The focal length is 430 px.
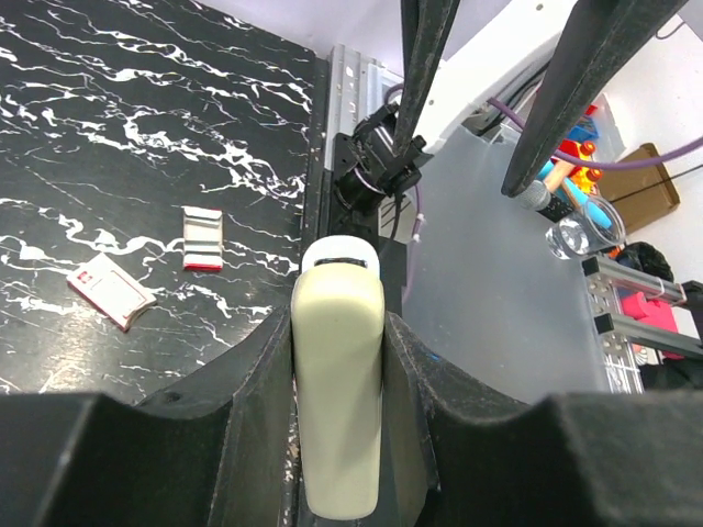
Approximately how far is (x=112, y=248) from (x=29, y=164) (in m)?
0.116

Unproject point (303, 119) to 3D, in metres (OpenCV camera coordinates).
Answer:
(-0.056, -0.207, 0.603)

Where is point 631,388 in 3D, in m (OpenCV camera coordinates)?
(0.466, 0.196, 0.689)

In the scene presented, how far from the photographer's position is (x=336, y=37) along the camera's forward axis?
0.685m

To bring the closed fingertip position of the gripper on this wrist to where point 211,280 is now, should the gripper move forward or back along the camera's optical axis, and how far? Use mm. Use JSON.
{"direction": "forward", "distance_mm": 301}

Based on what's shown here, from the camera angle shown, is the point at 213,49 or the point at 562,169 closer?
the point at 213,49

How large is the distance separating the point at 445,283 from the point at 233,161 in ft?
1.060

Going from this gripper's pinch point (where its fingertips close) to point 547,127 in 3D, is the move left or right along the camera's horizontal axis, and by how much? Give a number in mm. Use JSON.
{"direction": "right", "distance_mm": 64}

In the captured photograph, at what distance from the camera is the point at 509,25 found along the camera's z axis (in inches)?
15.36

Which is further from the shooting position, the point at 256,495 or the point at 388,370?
the point at 388,370

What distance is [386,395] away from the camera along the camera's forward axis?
0.127m

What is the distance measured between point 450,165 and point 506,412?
687mm

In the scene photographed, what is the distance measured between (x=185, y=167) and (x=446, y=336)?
0.383m

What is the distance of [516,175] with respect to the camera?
0.469 ft

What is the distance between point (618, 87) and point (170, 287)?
289.0 centimetres

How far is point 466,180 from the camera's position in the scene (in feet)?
2.330

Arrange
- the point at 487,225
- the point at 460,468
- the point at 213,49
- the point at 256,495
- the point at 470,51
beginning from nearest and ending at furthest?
the point at 460,468
the point at 256,495
the point at 470,51
the point at 213,49
the point at 487,225

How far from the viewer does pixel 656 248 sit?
213.7 cm

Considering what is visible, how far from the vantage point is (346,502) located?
0.160m

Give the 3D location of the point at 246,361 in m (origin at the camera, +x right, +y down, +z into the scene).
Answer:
(-0.021, 0.021, 0.095)

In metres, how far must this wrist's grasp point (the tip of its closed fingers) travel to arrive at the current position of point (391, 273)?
0.416

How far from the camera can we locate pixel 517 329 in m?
0.626

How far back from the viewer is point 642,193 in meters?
2.210

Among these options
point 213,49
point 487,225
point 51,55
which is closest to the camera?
point 51,55

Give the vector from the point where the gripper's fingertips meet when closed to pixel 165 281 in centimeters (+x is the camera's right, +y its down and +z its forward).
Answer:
(-17.6, -0.4, 27.9)

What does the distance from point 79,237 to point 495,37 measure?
0.437 meters

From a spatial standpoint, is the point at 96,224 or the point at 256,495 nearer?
the point at 256,495
